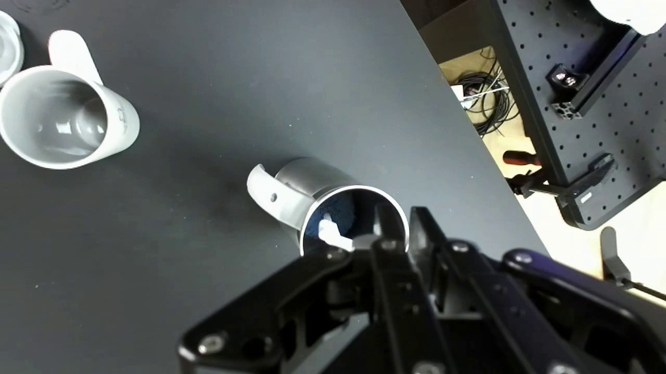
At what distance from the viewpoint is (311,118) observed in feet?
1.62

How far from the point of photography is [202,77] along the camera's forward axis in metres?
0.46

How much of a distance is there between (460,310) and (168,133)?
43.1 centimetres

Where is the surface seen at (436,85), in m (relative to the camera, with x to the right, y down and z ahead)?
(0.141, -0.143, 0.527)

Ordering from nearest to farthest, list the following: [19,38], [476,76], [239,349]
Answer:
[239,349] → [19,38] → [476,76]

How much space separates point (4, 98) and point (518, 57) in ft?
1.79

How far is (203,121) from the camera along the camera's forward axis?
0.46 metres

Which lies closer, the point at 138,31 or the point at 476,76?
the point at 138,31

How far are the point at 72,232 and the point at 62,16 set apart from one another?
0.24 meters

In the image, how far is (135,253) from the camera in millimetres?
468

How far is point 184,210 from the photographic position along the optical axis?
1.554 ft

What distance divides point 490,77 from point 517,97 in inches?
36.04

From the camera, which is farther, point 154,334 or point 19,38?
point 154,334

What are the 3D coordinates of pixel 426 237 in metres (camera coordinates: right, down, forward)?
(0.034, 0.018, 0.143)

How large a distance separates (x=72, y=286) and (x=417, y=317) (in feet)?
1.66

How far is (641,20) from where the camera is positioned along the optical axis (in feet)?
1.59

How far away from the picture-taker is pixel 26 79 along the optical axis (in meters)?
0.31

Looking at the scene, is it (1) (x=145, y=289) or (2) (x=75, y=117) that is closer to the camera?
(2) (x=75, y=117)

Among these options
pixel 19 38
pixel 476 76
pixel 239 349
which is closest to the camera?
pixel 239 349

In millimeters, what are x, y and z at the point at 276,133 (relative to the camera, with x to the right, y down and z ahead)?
(-74, -71, 487)

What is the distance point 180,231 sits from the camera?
476mm

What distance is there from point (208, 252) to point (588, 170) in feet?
1.77

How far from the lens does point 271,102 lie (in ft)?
1.57
